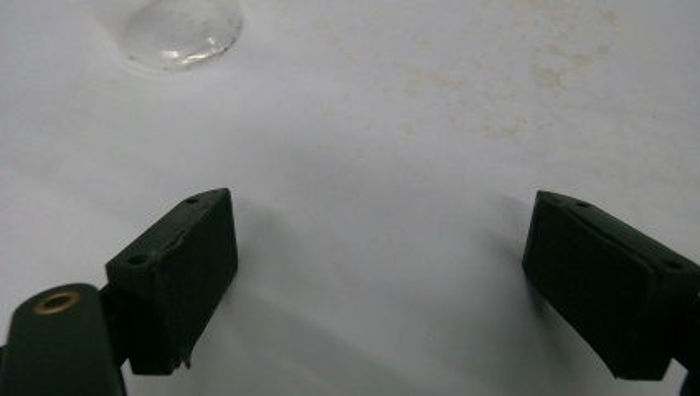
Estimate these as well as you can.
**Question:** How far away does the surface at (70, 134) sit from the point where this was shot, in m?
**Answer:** About 0.122 meters.

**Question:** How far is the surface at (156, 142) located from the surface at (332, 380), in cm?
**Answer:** They're about 9.4 centimeters apart.

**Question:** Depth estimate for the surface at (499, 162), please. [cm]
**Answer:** It's about 11.8 centimeters away.

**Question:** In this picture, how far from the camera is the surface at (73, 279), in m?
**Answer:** About 0.100 meters.

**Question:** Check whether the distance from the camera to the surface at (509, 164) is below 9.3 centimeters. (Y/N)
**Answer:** N

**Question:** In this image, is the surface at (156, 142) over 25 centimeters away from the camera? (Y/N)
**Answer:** N

